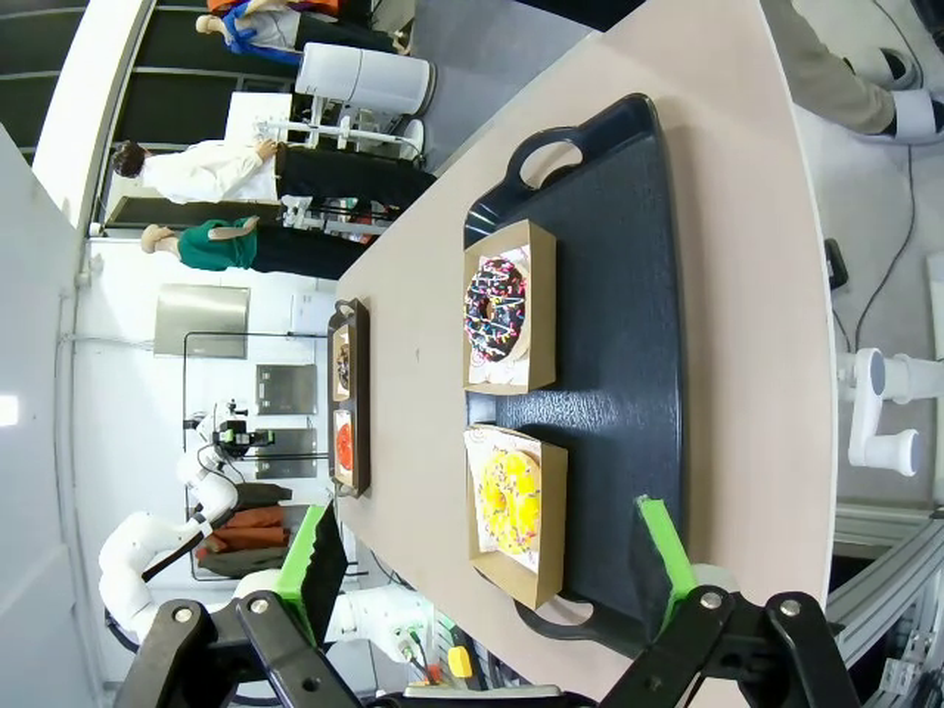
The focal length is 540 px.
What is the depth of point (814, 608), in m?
0.079
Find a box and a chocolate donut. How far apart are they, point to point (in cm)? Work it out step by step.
Box: at (522, 242), depth ~ 44.4 cm
Chocolate donut: at (496, 291), depth ~ 47.7 cm
Difference in the image plane ~ 4.3 cm
Depth difference = 47.7 - 44.4 = 3.3 cm
Straight-line distance = sqrt(difference in the image plane**2 + depth difference**2) = sqrt(4.3**2 + 3.3**2) = 5.4 cm
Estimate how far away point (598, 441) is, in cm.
39.9
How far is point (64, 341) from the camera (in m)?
3.247
